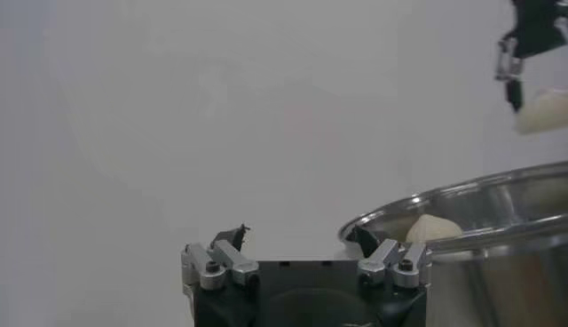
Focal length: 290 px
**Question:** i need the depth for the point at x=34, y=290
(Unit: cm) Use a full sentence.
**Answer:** From the lens, the point at x=34, y=290 is about 54.5 centimetres away.

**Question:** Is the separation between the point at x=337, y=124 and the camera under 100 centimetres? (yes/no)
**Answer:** Yes.

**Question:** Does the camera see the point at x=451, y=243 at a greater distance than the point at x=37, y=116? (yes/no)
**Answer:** No.

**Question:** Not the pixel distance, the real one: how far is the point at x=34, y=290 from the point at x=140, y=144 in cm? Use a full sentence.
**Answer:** The distance separating the point at x=34, y=290 and the point at x=140, y=144 is roughly 33.4 centimetres.

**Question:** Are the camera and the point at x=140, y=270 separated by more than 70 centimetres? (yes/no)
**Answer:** No.

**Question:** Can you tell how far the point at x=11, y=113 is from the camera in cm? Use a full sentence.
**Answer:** The point at x=11, y=113 appears at a camera distance of 55.5 centimetres.

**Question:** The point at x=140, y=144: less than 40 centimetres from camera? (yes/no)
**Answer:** No.

